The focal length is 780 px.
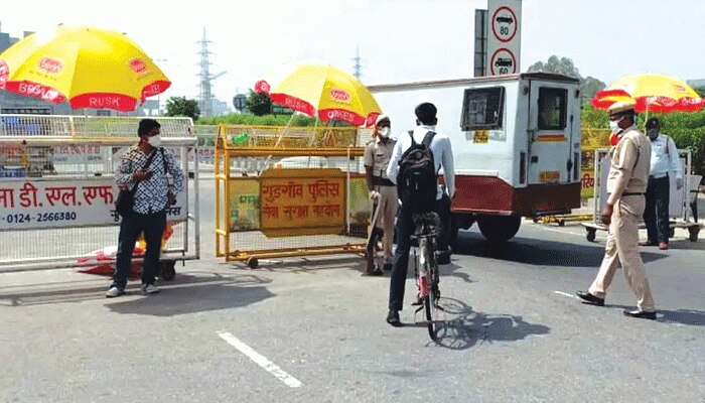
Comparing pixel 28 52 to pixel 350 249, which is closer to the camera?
pixel 28 52

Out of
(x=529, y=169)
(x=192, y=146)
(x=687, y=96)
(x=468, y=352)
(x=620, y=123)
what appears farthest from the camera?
(x=687, y=96)

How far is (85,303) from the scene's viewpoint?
755 cm

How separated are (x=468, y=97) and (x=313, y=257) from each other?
3.27 metres

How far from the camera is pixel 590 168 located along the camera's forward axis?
52.4ft

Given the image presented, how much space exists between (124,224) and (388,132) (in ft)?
10.6

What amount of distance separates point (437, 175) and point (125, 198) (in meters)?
3.11

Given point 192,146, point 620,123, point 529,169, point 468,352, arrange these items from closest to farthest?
point 468,352 → point 620,123 → point 192,146 → point 529,169

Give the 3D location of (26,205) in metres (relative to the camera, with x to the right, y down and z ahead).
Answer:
(-3.34, 0.04, 7.97)

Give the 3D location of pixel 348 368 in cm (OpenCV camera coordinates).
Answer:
(-3, 118, 551)

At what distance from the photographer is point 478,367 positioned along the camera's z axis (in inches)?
219

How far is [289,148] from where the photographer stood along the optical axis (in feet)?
31.7

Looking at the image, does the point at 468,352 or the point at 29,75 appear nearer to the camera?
the point at 468,352

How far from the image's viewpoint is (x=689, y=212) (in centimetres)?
1332

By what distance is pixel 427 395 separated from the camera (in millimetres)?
4965

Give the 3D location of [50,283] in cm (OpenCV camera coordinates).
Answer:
(-331, 90, 852)

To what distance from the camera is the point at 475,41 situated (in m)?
14.5

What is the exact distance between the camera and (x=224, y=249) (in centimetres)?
1025

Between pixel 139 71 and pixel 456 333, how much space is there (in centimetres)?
418

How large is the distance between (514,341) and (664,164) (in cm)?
646

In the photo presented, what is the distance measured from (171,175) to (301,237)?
8.52 ft

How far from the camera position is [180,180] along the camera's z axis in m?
8.02

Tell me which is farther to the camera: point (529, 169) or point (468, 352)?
point (529, 169)
